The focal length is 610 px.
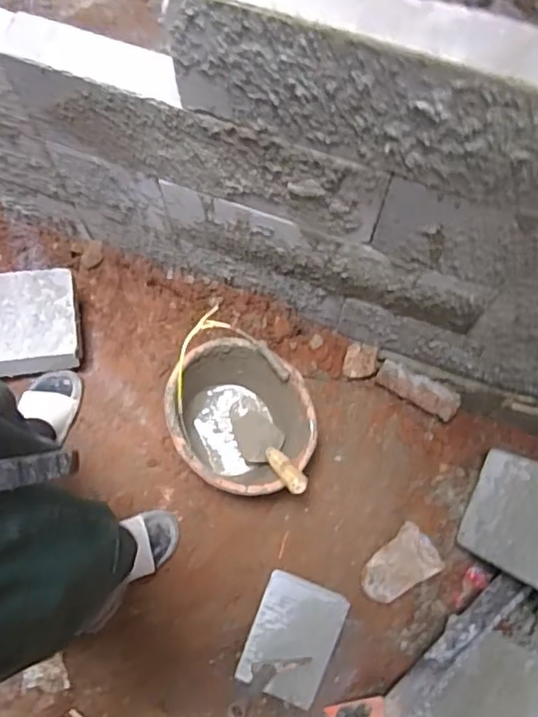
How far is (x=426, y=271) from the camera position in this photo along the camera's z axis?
1.002 metres

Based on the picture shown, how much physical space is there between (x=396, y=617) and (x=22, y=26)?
3.883 feet

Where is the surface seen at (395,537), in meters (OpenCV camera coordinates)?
(0.249, 0.354, 1.205)

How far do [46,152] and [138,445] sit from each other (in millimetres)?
583

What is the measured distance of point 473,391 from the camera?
4.445 feet

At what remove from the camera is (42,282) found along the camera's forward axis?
123.2 centimetres

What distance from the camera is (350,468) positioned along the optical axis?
1282mm

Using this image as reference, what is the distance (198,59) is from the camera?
75.5 centimetres

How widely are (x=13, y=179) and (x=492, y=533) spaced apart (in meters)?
1.168

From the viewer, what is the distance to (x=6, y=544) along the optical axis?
490 mm

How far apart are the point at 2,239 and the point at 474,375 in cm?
112.6

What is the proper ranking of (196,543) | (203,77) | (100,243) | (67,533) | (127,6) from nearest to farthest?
1. (67,533)
2. (203,77)
3. (196,543)
4. (100,243)
5. (127,6)

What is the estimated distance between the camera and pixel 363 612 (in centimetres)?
117.5

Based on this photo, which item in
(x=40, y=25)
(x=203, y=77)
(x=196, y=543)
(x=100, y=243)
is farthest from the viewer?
(x=100, y=243)

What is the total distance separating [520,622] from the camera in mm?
1169

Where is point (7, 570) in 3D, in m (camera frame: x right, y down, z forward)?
(-0.209, 0.170, 0.481)

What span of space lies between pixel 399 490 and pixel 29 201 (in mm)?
1002

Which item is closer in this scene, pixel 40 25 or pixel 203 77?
pixel 203 77

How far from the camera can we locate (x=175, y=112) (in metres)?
0.861

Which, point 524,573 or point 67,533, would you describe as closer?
point 67,533

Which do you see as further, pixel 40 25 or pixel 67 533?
pixel 40 25

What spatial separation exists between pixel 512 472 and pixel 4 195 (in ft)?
3.919

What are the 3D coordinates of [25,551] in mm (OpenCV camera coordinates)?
(-206, 164, 510)
